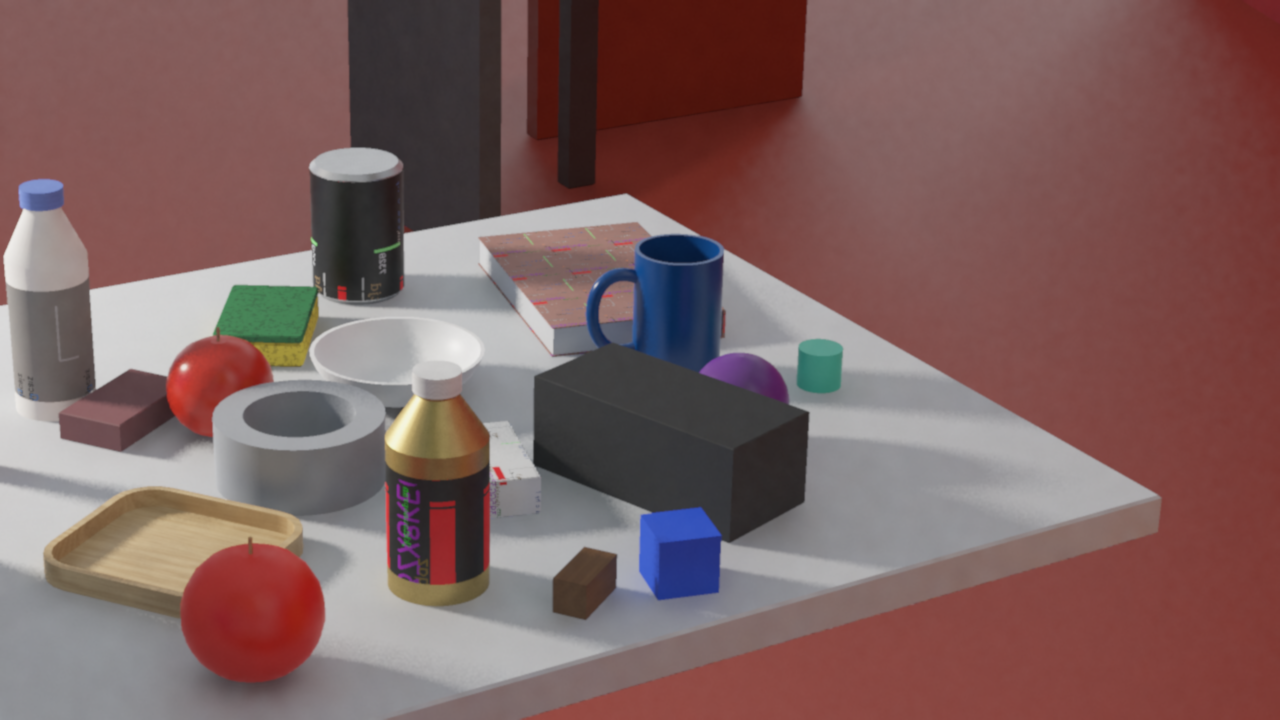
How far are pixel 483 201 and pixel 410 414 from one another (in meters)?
2.74

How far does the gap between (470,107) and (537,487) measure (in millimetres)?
2598

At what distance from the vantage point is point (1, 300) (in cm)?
412.5

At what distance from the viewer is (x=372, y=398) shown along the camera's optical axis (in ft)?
5.59

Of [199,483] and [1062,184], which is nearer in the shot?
[199,483]

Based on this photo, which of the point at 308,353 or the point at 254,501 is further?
the point at 308,353

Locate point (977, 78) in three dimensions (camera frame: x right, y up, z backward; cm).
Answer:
(74.1, 61.8, -546.1)

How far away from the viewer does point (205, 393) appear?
1.71 metres

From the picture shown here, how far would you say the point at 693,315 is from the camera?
71.65 inches

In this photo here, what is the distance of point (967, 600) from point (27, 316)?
177.3cm

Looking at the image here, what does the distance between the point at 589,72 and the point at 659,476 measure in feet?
10.04

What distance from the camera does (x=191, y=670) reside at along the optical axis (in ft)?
4.78

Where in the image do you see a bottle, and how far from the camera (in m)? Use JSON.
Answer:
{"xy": [48, 306], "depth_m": 1.736}

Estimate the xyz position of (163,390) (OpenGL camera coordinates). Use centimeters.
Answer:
(-34.0, -2.2, -177.4)

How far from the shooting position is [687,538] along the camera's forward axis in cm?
154.0

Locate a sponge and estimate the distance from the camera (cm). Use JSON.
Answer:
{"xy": [272, 320], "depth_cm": 188.7}

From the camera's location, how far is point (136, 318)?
1951mm

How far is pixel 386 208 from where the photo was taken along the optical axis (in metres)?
1.96

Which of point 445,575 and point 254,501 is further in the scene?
point 254,501
